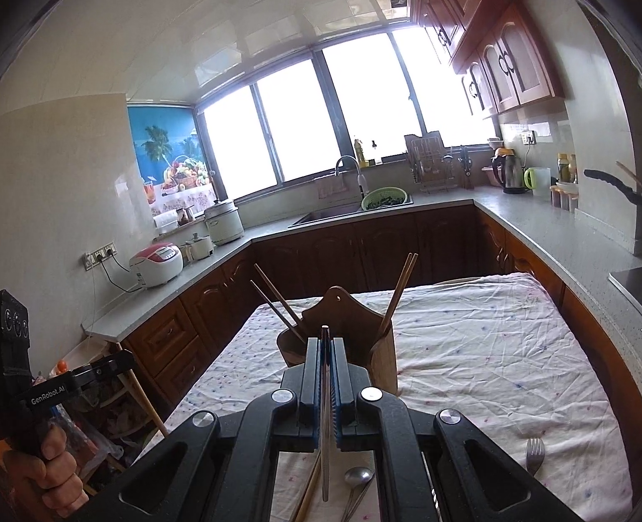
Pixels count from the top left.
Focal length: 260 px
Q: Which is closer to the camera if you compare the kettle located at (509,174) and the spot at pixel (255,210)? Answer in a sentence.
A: The nearer one is the kettle located at (509,174).
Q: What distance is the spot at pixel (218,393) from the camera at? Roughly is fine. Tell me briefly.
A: Roughly 44 cm from the viewpoint.
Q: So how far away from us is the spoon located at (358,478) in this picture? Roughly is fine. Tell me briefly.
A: 23 cm or so.
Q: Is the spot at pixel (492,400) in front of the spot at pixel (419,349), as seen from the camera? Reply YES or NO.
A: YES
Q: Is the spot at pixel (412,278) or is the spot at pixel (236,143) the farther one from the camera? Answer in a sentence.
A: I'd go with the spot at pixel (236,143).
